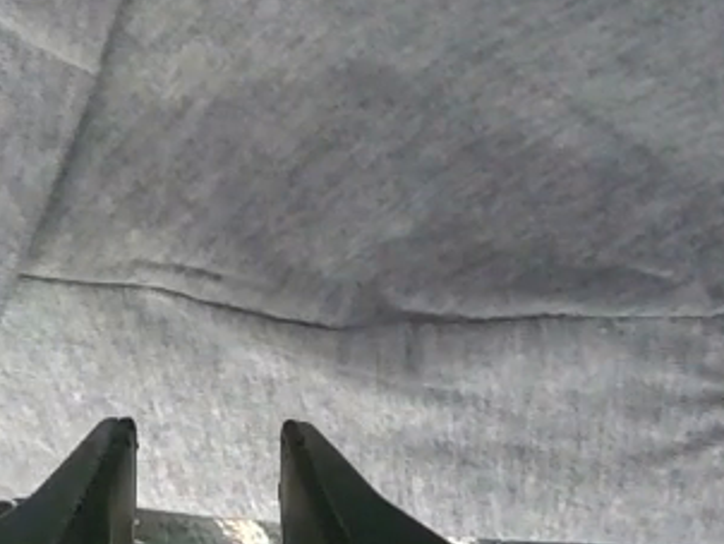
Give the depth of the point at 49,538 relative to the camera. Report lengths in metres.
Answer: approximately 0.091 metres
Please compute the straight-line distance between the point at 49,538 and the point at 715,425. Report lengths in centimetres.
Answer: approximately 12.0 centimetres
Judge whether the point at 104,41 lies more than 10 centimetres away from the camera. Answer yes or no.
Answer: yes
